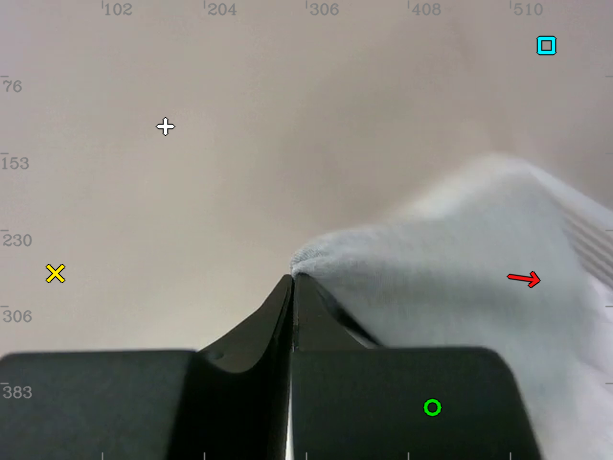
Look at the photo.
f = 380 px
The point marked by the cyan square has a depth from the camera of 26.8 centimeters.
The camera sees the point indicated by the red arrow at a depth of 35.8 centimeters.
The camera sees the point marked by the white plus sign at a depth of 29.8 centimeters.
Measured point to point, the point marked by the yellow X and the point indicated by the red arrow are 45.6 centimeters apart.
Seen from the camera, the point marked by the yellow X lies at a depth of 34.7 centimeters.
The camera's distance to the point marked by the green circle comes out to 3.1 centimeters.
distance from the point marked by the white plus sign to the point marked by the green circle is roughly 31.1 centimeters
